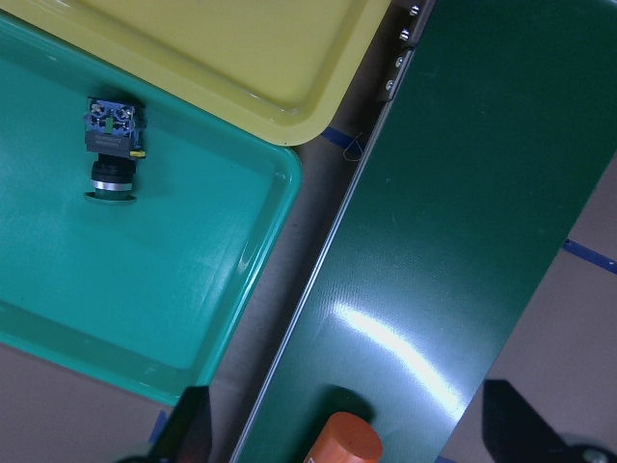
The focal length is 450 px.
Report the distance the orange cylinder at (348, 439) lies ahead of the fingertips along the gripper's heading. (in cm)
15.2 centimetres
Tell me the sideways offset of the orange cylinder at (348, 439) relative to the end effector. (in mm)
right: 15 millimetres
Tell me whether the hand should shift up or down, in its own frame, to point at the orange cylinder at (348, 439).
down
